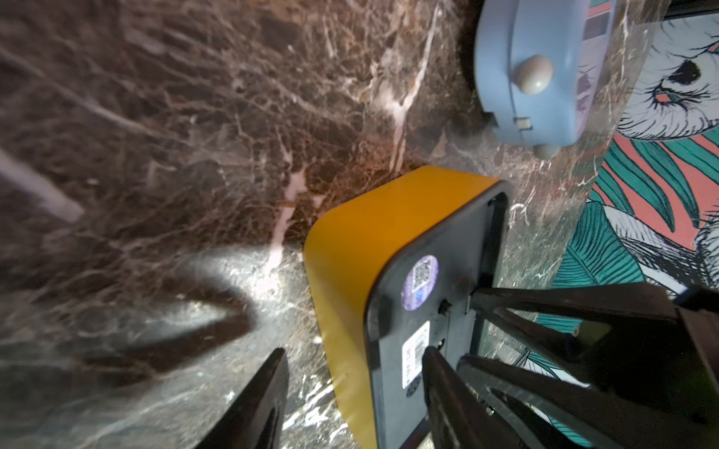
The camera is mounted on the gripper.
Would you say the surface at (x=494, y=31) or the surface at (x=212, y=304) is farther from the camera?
the surface at (x=494, y=31)
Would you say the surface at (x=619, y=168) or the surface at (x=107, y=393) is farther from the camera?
the surface at (x=619, y=168)
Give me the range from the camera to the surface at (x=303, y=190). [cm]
9.8 cm
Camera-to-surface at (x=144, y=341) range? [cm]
7.8 cm
